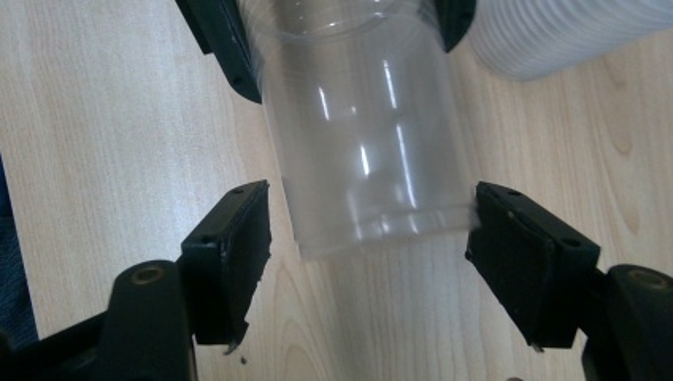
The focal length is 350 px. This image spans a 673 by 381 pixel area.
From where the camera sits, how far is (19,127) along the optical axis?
17.0 centimetres

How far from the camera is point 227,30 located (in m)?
0.10

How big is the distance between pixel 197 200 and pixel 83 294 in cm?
7.5

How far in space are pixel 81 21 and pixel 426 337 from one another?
0.824 ft

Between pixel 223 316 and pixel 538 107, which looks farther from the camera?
pixel 538 107

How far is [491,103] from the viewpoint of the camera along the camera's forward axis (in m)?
0.20

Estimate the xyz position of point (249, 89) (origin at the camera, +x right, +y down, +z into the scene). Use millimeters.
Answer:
(-28, -33, 113)

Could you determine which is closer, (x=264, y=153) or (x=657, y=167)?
(x=264, y=153)

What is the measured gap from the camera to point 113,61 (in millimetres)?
174

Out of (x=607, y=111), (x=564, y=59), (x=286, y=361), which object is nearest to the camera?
(x=564, y=59)

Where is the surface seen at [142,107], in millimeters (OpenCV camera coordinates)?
(-100, -43, 177)

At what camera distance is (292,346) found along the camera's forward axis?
19.3cm

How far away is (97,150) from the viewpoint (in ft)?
0.57

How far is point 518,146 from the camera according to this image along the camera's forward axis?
0.677 ft

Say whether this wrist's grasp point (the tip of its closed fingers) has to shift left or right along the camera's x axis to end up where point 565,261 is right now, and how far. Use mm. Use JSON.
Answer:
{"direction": "right", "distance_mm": 36}

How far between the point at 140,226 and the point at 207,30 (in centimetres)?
12.3

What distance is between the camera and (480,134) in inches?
7.98

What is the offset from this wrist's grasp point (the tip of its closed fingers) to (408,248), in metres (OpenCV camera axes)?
(0.033, 0.027, 0.087)

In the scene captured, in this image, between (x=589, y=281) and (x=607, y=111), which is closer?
(x=589, y=281)

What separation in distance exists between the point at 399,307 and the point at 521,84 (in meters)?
0.15

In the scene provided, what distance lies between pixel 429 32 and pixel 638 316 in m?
0.10

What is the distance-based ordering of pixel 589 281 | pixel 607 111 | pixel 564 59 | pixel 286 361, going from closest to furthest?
1. pixel 589 281
2. pixel 564 59
3. pixel 286 361
4. pixel 607 111

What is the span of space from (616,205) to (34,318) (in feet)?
1.12

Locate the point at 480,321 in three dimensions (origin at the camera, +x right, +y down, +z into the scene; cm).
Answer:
(8.7, 8.0, 20.8)

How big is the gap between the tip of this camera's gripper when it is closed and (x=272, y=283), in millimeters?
100

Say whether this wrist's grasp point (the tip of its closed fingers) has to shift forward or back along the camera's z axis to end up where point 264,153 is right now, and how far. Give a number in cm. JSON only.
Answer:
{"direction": "forward", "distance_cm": 7.4}

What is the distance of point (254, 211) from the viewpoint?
0.294ft
